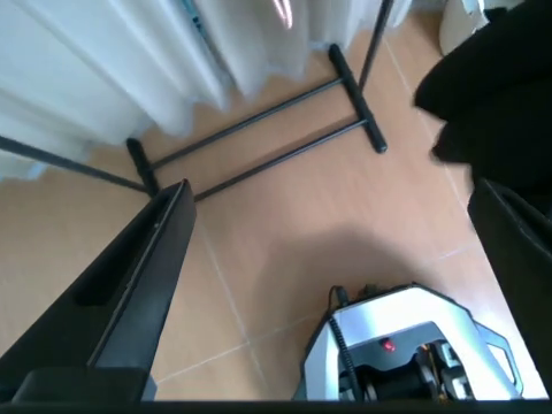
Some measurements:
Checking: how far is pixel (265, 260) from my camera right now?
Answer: Approx. 1.26 meters.
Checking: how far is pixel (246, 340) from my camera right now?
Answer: Approx. 1.24 meters.
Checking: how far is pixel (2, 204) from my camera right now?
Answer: Approx. 1.38 meters.
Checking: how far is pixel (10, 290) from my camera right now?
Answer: Approx. 1.34 meters.
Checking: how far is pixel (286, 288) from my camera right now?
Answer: Approx. 1.24 meters.
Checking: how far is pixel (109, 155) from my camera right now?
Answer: Approx. 1.34 meters.
